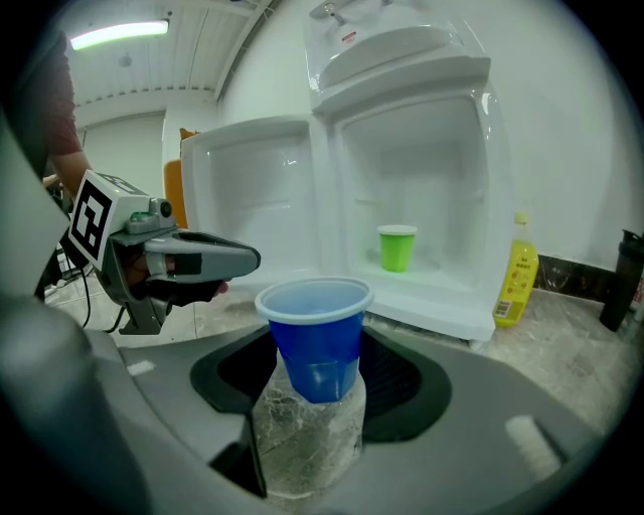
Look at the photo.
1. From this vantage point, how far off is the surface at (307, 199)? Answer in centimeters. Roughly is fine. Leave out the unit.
30
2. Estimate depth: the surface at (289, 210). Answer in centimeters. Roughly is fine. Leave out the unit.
31
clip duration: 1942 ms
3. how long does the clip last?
the clip lasts 1942 ms.
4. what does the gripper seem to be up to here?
it seems to be picking up or moving a plastic cup near a small open white cabinet.
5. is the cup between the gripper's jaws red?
no, the cup between the jaws is blue with a pale rim.
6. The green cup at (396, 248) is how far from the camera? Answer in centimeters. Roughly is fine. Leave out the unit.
26
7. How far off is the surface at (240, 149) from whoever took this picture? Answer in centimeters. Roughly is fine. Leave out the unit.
27
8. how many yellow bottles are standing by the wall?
just one
